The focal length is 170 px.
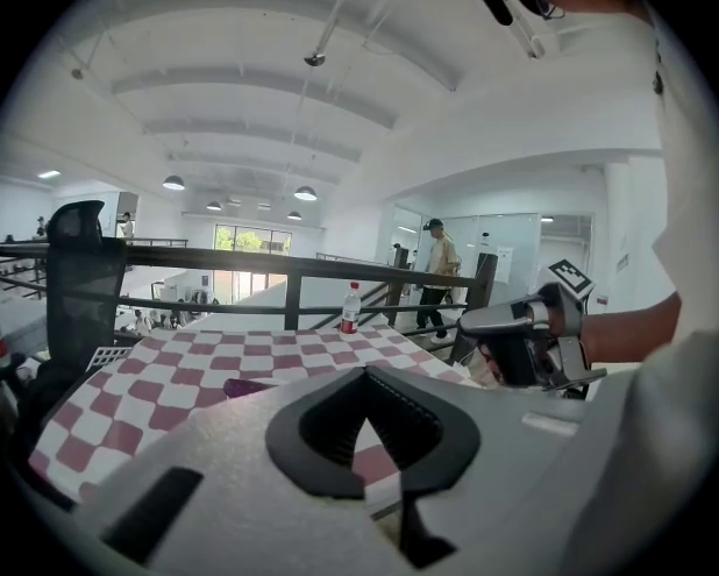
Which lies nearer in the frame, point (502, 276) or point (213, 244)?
point (502, 276)

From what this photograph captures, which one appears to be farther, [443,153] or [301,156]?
[301,156]

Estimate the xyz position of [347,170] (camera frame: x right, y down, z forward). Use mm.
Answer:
(-347, -3319, 4406)

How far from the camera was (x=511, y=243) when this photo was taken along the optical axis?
2731mm

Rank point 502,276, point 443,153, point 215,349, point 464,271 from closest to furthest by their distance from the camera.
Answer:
point 215,349
point 443,153
point 502,276
point 464,271

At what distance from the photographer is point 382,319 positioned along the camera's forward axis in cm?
291.7

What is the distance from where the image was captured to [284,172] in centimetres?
443.3

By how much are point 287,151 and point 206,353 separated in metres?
5.052

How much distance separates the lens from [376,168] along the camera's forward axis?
3.322 m

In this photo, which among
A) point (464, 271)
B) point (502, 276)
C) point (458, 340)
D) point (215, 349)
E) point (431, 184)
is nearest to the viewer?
point (215, 349)

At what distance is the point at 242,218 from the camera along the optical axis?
5.168 metres

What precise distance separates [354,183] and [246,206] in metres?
3.833

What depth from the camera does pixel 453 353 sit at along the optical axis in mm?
1567

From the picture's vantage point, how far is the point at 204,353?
42.0 cm

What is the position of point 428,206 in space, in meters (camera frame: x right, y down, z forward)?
(1.760, -2.072, 4.065)

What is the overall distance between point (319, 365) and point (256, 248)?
6.338 m

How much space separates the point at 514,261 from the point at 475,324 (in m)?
3.801

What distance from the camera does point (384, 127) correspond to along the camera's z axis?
2.763 metres

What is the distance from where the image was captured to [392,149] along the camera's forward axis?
2.828m

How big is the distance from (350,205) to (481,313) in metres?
4.743

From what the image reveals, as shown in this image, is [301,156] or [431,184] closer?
[431,184]

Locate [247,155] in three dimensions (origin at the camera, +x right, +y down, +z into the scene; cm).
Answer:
(-300.2, -353.5, 354.7)

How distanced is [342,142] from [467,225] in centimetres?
352.7
